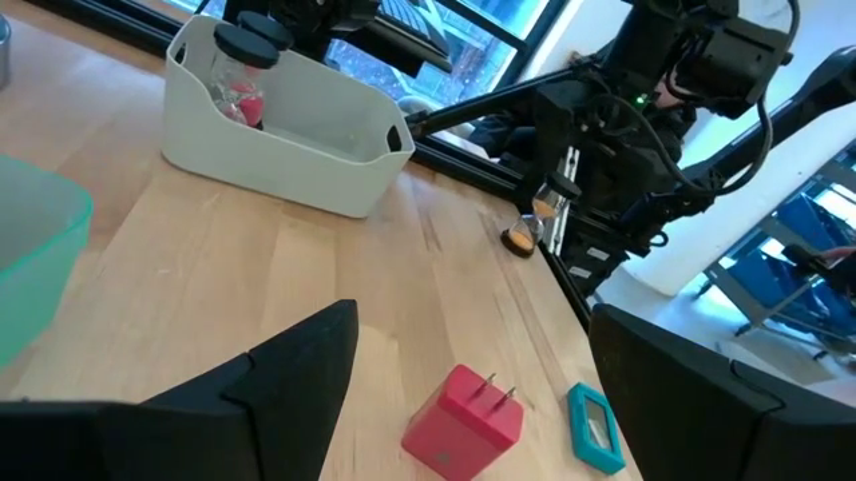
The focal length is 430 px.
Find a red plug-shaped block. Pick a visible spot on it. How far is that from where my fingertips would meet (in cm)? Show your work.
Where the fingertips would meet: pixel (472, 320), depth ≈ 11.0 cm
Red plug-shaped block: pixel (464, 428), depth ≈ 22.7 cm
Ahead = object depth - fingertip depth = 22.7 - 11.0 = 11.7 cm
Right of the fingertips ≈ 0.7 cm
Down from the fingertips ≈ 7.8 cm
Distance = √(ahead² + right² + down²) = √(11.7² + 0.7² + 7.8²) = 14.1 cm
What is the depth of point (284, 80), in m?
0.431
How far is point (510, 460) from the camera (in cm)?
28.2
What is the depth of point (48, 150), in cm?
28.3
